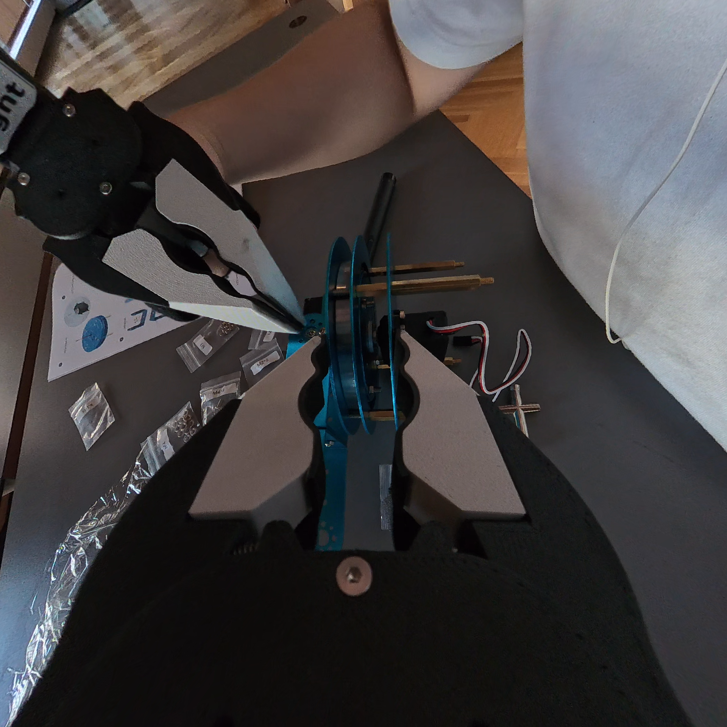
Checking the spot at pixel column 264, row 256 against the spot at pixel column 643, row 702, the one with less depth is the spot at pixel column 643, row 702.
The vector from the spot at pixel column 527, row 200 to the spot at pixel column 679, row 603 has a length of 0.29 m.
As the crow flies, the spot at pixel column 643, row 702 to the spot at pixel column 264, row 256 is 0.17 m.
The camera is separated from the spot at pixel column 137, row 423 by 0.30 m.
The spot at pixel column 701, row 482 is at a depth of 0.17 m.
